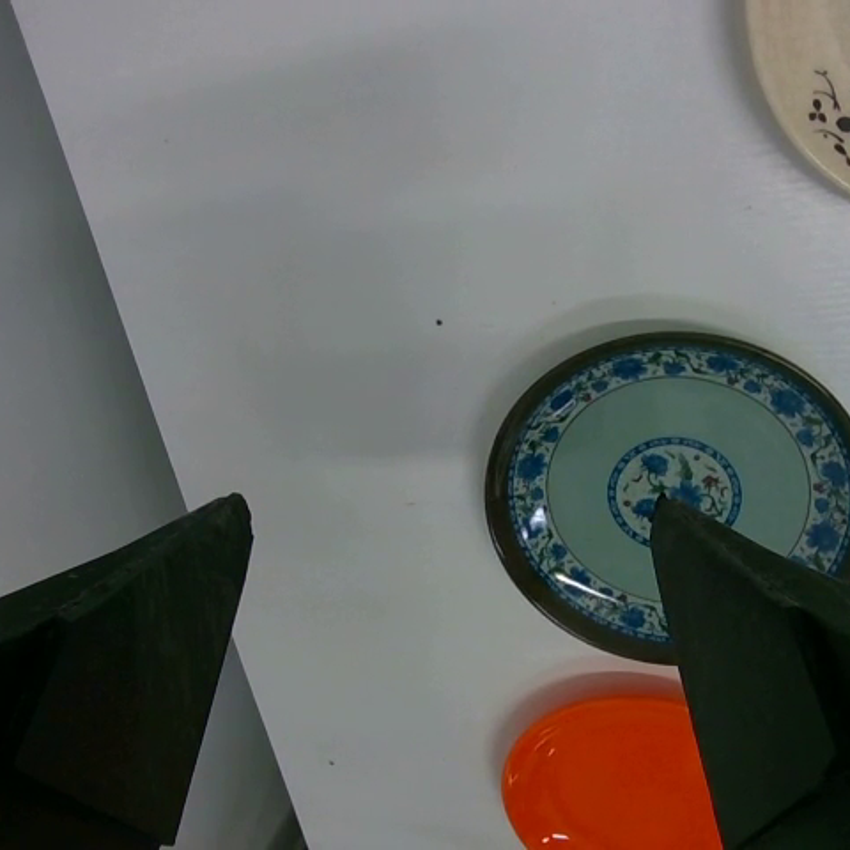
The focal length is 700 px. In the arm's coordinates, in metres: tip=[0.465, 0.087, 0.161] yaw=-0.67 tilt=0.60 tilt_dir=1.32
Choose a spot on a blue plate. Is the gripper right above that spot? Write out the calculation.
Blue plate: at (684, 487)
Going straight down, the gripper lands at: (550, 366)
Offset right in the picture ≈ 0.054 m
Offset up in the picture ≈ -0.053 m
Picture right, in the arm's axes = (cos(yaw), sin(yaw)) = (cos(-0.67), sin(-0.67)) = (0.784, -0.621)
Picture up, in the arm's axes = (-sin(yaw), cos(yaw)) = (0.621, 0.784)
Move = offset right × picture right + offset up × picture up = 0.054 × (0.784, -0.621) + (-0.053) × (0.621, 0.784) = (0.009, -0.075) m
Goal = tip + move = (0.465, 0.087) + (0.009, -0.075) = (0.474, 0.012) m
Length of the move = √(0.009² + (-0.075)²) = 0.076 m
Lined up (within 0.02 m)? 0.076 ≥ 0.02, so no
